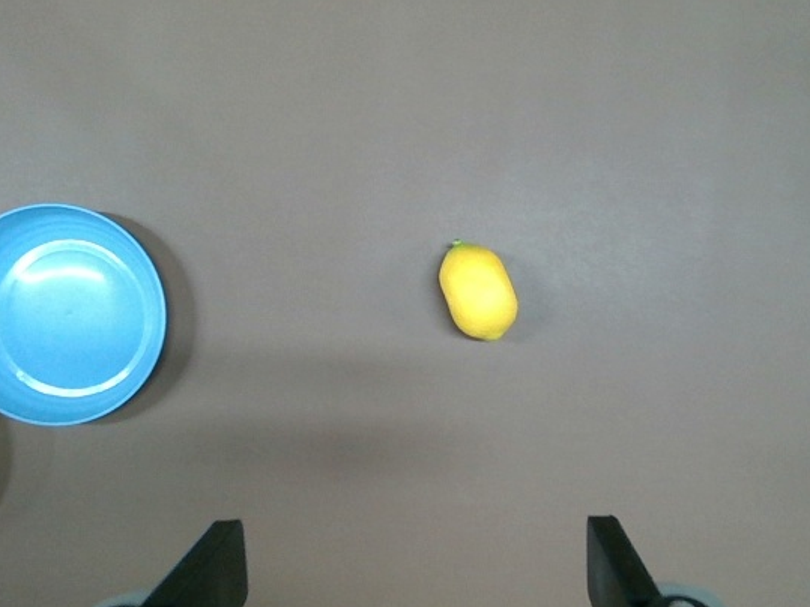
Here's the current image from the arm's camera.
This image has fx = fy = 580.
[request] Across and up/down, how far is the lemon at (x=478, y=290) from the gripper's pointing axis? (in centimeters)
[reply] 3.3 cm to the right; 4.0 cm up
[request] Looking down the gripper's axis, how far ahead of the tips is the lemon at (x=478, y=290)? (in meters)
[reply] approximately 0.337 m
